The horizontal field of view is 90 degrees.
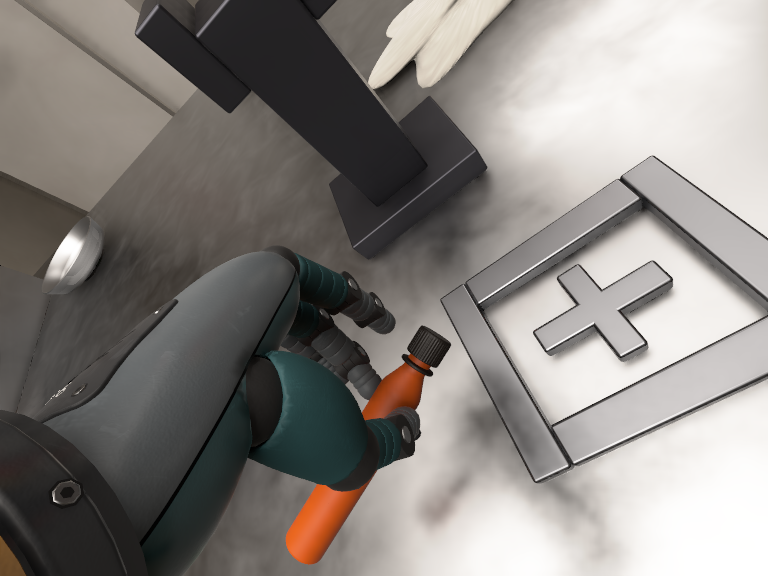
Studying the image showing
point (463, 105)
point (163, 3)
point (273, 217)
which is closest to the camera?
point (163, 3)

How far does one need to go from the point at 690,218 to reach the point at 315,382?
0.22 meters

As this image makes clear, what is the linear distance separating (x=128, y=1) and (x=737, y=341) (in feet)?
6.54

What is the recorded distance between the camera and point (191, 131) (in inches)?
31.81

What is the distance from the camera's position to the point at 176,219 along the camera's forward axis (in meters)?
0.67

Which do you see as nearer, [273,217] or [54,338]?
[273,217]

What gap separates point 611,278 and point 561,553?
0.15m

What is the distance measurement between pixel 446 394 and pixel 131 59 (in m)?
1.92

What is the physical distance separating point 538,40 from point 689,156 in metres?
0.18

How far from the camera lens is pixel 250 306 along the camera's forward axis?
0.10 metres

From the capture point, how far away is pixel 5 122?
156.9 cm

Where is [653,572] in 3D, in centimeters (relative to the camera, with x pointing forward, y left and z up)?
(17.4, -12.1, -12.8)

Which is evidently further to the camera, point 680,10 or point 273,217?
point 273,217

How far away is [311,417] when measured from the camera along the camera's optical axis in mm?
98

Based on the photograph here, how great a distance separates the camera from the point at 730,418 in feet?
0.59

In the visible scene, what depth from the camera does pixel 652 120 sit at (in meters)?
0.26

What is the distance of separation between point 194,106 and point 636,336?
0.97 m

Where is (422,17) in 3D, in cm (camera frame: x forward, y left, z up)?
(42.7, -4.3, 29.9)

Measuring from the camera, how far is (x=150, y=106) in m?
1.68

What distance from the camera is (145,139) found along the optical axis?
5.821 ft

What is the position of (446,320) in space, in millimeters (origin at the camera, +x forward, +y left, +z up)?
(286, -46, -24)

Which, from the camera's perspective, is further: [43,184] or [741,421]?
[43,184]

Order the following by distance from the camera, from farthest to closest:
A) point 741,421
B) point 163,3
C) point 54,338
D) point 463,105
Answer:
point 54,338 → point 463,105 → point 163,3 → point 741,421
